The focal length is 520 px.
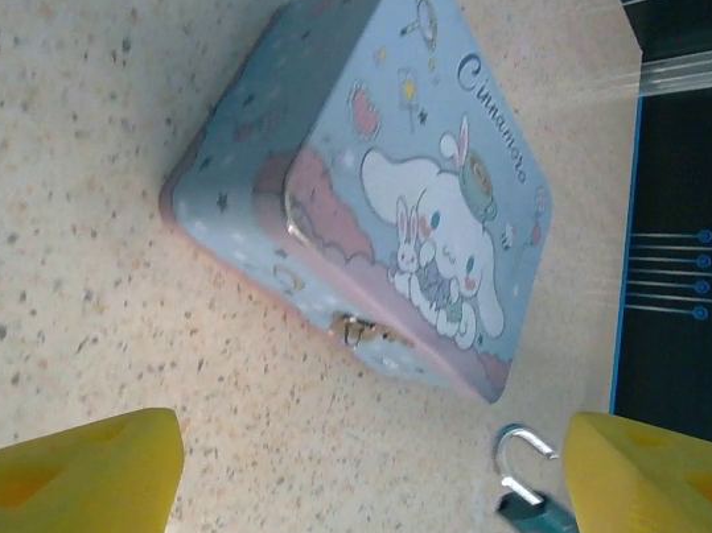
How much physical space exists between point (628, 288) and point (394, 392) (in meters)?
0.598

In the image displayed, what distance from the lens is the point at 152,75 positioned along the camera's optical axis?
0.190 meters

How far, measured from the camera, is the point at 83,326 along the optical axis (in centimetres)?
17.7

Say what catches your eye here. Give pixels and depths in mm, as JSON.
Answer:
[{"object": "cartoon tin", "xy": [391, 195], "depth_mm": 181}]

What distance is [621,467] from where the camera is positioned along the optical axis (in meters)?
0.074

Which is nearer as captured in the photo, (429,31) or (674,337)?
(429,31)

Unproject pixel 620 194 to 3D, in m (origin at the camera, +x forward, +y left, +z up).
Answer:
(0.691, -0.362, 0.099)

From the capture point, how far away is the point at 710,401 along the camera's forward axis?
2.215ft

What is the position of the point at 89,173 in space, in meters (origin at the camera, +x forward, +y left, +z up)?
(0.175, 0.091, 0.032)

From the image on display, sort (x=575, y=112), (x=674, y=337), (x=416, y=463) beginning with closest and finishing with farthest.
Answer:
(x=416, y=463) → (x=575, y=112) → (x=674, y=337)

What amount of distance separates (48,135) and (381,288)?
0.394 feet

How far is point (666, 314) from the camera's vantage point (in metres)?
0.729

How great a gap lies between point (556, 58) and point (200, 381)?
0.460 m

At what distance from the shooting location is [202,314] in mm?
212

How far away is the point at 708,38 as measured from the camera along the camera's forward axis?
0.704 meters

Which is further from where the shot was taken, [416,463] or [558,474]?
[558,474]

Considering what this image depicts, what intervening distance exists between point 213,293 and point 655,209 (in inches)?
29.96

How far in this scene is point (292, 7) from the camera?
22.2 cm
